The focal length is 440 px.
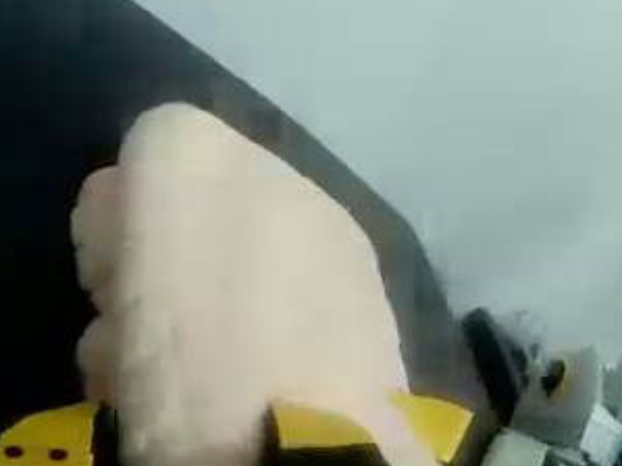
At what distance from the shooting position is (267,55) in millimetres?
438

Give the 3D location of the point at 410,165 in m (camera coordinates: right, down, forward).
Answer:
(0.156, -0.100, 0.660)

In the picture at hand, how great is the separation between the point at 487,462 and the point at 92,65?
0.31 metres

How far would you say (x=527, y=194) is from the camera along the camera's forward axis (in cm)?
83.7

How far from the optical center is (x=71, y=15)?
22.6 centimetres

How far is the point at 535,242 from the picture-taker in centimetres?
105.9

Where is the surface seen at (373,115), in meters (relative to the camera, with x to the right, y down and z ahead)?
(0.085, -0.148, 0.554)

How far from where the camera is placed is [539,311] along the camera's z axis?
1.64 m

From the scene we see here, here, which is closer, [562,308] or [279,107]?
[279,107]

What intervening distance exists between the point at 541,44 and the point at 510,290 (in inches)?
35.29

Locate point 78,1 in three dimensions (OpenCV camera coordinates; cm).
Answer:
(-15.1, -16.2, 24.1)

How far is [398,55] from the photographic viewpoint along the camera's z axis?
1.604ft

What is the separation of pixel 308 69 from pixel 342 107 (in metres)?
0.07

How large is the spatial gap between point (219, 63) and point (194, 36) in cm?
3.8

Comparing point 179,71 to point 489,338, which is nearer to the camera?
point 179,71

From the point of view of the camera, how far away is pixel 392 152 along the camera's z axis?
62.4cm

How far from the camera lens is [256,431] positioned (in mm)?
104

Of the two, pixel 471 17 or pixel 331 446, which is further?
pixel 471 17

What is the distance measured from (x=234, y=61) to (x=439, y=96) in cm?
28.9

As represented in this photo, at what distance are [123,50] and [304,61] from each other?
9.58 inches

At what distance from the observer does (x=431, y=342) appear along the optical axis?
1.645 ft

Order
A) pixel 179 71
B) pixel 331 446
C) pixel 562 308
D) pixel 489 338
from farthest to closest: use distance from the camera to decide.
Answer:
1. pixel 562 308
2. pixel 489 338
3. pixel 179 71
4. pixel 331 446

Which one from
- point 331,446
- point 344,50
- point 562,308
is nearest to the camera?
point 331,446
